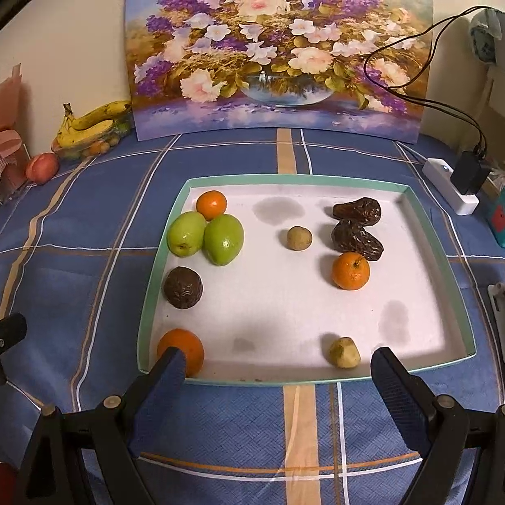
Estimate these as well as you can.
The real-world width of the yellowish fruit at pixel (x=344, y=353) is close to 0.9 in.
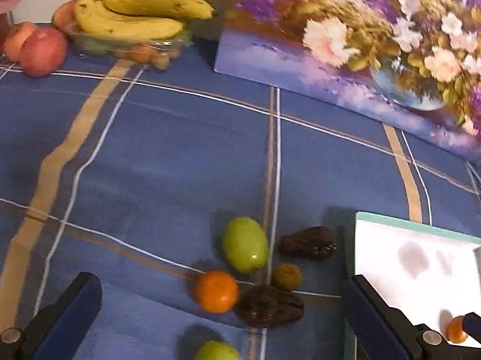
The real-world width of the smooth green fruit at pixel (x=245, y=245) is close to 1.6 in.
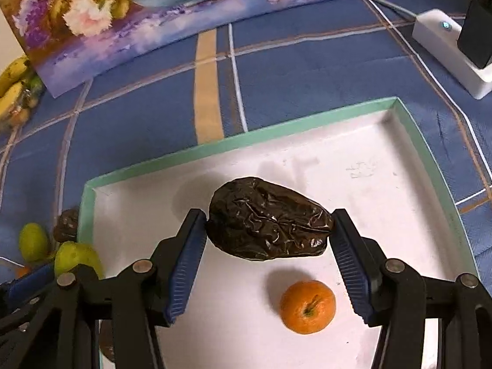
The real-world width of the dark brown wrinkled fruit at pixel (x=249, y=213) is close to 1.2 in.
